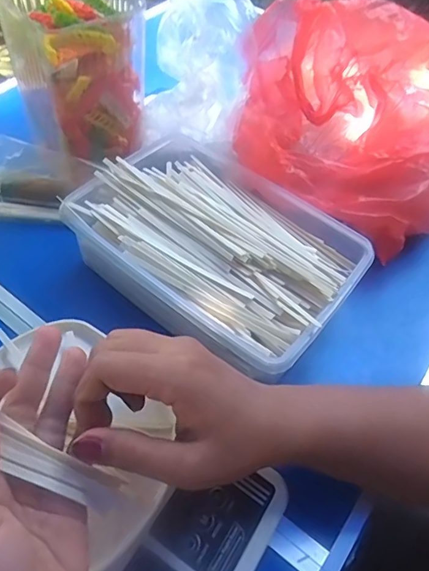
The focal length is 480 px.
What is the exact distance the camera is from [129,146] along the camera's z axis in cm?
51.2

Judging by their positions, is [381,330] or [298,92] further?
[298,92]

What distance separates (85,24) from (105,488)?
0.364 meters

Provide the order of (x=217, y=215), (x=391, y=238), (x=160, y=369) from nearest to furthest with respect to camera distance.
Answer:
(x=160, y=369) → (x=217, y=215) → (x=391, y=238)

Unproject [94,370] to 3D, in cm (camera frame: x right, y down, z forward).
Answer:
(-6.3, 4.4, 26.0)

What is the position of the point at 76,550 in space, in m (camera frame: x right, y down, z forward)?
(-0.070, 0.135, 0.257)

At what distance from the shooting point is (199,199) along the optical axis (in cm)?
42.1

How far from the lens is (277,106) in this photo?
48.3 centimetres

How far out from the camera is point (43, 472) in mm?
260

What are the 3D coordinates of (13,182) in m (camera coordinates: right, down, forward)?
(-0.203, -0.105, 0.490)

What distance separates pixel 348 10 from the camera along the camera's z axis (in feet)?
1.532

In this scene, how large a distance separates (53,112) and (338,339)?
0.335 m

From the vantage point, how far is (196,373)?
0.853 ft

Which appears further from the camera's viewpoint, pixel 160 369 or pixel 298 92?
pixel 298 92

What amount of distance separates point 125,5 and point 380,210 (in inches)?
11.80

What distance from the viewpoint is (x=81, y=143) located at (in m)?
0.467

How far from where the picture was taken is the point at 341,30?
1.516ft

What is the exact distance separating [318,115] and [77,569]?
1.409ft

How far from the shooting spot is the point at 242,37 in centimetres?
46.9

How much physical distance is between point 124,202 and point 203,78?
0.560 feet

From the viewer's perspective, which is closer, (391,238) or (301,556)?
(301,556)

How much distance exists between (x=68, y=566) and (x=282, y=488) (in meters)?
0.145

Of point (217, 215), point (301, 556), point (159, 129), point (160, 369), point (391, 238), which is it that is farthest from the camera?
point (159, 129)
